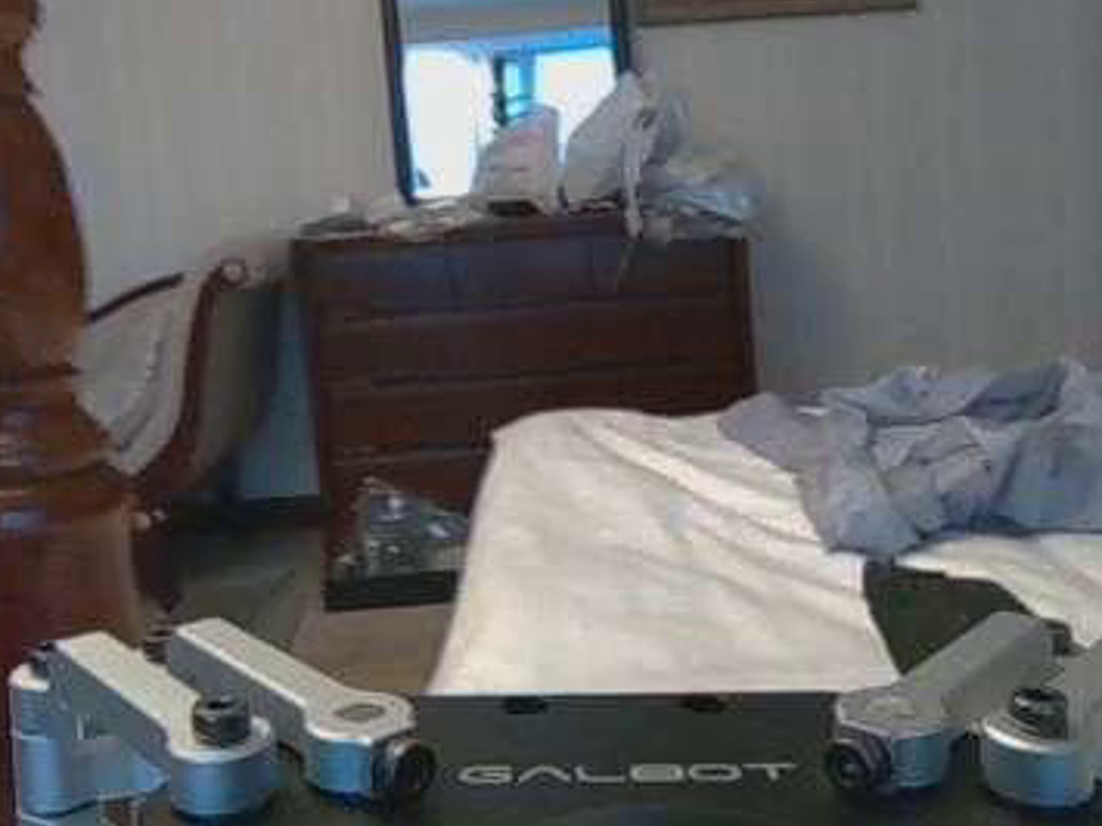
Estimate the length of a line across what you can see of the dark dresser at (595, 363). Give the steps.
Actual size ≈ 112.7 cm
Opposite edges: (315, 400), (750, 343)
Apparent size = √((750 − 315)² + (400 − 343)²) = 439 px
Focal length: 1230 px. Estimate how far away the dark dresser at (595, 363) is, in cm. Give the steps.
Depth = focal length × actual size / apparent size = 1230 × 112.7 / 439 = 315.8 cm
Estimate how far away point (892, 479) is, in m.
1.098
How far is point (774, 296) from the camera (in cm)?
363.8
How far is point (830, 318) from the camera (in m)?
3.642
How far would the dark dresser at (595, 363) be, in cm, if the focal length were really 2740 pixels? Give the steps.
Depth = focal length × actual size / apparent size = 2740 × 112.7 / 439 = 703.4 cm
